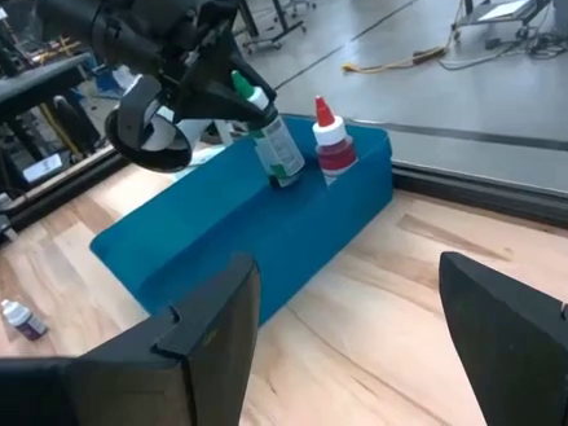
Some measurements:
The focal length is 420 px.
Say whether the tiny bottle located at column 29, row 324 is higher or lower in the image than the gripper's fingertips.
lower

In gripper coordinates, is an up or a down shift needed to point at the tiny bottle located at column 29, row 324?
down

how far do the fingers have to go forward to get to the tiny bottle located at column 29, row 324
around 24 cm

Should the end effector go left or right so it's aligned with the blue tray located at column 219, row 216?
left

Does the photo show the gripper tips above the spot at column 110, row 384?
yes

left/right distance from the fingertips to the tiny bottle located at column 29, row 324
left: 29 cm

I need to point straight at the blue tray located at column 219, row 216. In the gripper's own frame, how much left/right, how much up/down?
left: 12 cm / down: 13 cm

